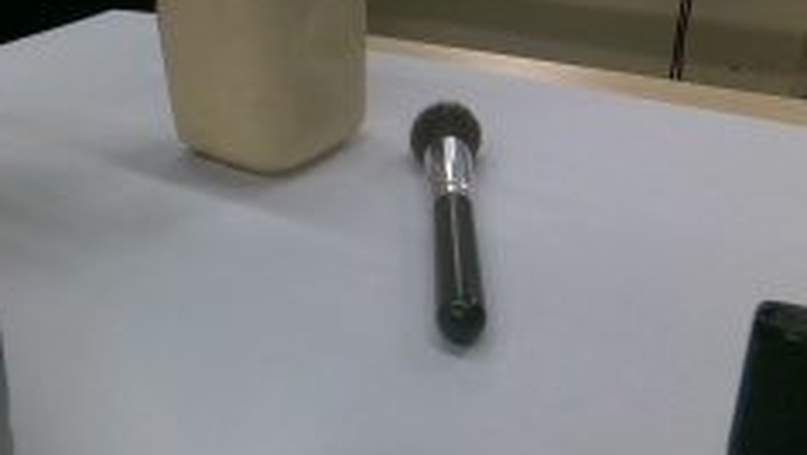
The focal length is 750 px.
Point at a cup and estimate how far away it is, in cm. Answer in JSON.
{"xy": [261, 39], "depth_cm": 32.0}
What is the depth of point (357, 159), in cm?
37.2
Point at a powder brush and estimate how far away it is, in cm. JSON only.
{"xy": [453, 234], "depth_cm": 27.3}
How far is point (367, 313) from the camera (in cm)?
26.3
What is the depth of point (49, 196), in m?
0.363
